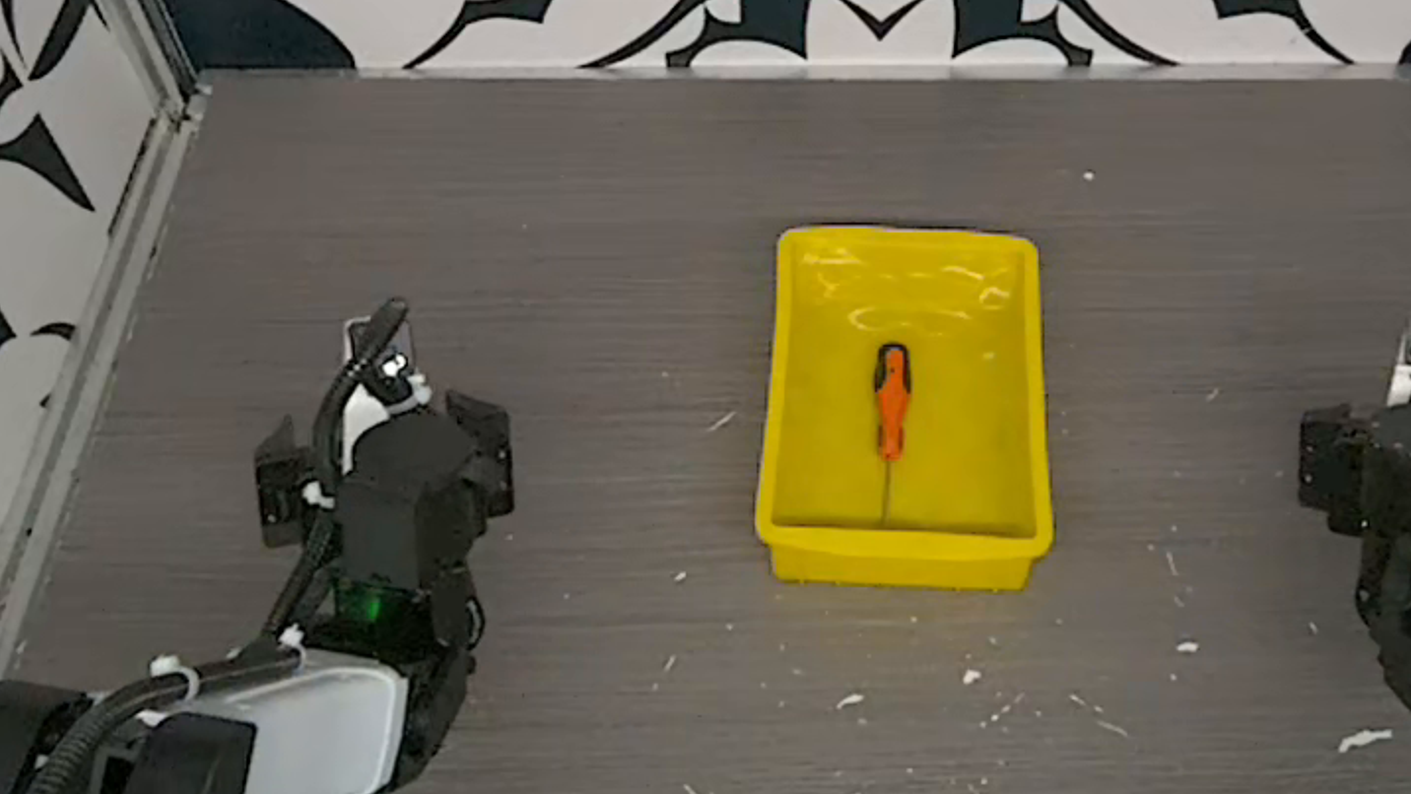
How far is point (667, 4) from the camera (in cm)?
123.0
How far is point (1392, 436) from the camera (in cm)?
75.4
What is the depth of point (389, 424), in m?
0.742
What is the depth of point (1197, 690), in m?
0.914
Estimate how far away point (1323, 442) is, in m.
0.900
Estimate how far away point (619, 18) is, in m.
1.250
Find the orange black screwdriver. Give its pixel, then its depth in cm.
(893, 369), 102.7 cm
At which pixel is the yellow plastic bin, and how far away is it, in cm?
(962, 501), 99.0 cm
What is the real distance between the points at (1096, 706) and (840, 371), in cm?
28.7
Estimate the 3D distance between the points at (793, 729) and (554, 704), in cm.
14.7
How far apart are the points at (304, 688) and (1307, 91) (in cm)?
94.6
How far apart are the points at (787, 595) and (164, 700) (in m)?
0.484
